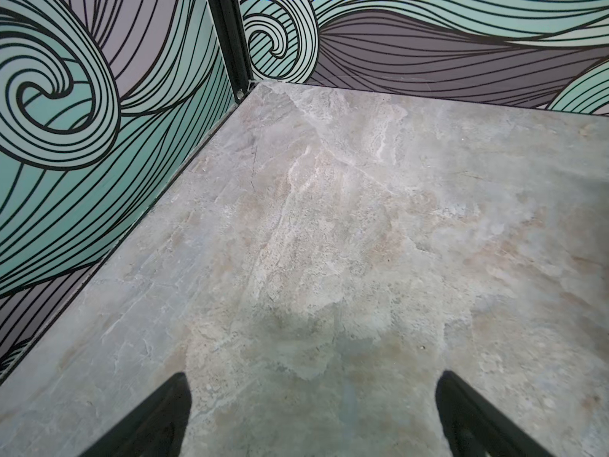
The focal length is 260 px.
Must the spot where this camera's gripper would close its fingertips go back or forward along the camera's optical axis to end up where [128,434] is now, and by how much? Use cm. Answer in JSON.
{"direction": "back", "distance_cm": 2.9}

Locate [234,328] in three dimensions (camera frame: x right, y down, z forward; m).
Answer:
(-0.049, 0.066, 0.180)

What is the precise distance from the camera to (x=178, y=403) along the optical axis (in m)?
0.086

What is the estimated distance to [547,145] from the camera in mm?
269

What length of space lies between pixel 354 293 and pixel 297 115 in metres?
0.241

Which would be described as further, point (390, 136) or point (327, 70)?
point (327, 70)

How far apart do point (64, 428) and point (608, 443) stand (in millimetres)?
304

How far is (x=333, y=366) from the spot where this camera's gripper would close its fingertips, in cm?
7.5

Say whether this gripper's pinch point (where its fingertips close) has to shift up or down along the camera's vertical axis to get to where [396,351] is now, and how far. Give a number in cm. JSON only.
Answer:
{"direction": "down", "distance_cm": 2.1}

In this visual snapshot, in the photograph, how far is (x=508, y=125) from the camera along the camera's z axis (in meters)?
0.296

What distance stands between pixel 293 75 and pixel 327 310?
376 mm

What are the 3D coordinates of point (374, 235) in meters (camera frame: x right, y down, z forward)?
(0.060, 0.006, 0.218)

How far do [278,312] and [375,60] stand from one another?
0.359m

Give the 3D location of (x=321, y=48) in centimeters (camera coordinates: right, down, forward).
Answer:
(2.5, -24.7, 38.5)

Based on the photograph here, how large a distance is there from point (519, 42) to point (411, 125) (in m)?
0.161

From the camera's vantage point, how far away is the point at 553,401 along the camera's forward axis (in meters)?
0.140

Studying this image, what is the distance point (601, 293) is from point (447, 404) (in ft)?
0.604

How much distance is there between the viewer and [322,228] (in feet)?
0.744

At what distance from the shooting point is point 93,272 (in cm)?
21.7

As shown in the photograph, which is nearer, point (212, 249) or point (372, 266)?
point (372, 266)

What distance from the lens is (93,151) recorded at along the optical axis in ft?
0.853

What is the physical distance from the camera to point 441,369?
15.4cm

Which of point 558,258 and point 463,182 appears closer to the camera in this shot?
point 558,258

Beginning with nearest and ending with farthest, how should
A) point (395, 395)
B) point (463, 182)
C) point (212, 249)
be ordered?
point (395, 395)
point (212, 249)
point (463, 182)

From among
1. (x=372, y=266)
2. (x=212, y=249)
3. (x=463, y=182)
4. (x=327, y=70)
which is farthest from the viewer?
(x=327, y=70)

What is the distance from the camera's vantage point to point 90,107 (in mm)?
251

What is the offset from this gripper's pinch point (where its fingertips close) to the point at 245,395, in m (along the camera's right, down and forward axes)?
(-0.038, 0.042, 0.062)
